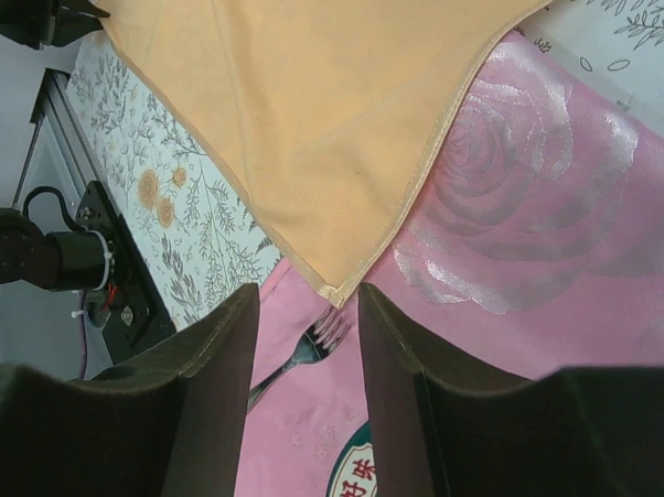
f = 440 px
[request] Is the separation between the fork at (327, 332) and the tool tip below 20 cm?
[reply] yes
